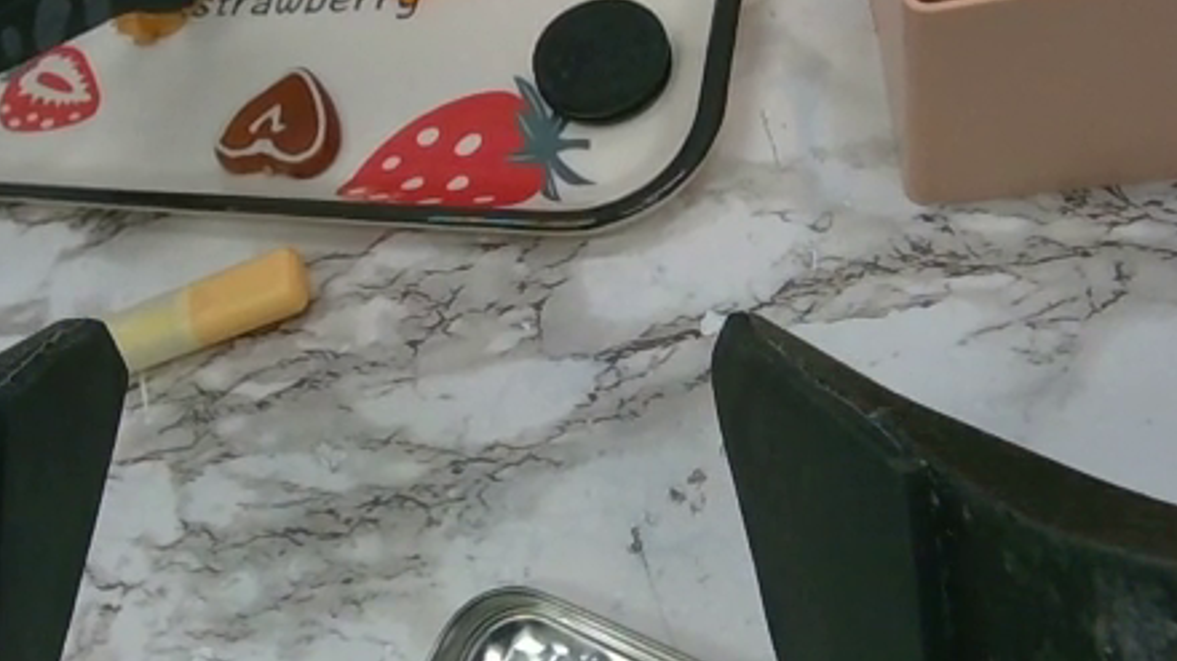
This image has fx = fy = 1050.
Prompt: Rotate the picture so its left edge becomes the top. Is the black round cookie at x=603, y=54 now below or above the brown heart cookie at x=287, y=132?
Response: below

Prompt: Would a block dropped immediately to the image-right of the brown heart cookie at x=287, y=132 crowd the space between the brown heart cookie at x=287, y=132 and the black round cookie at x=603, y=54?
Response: yes

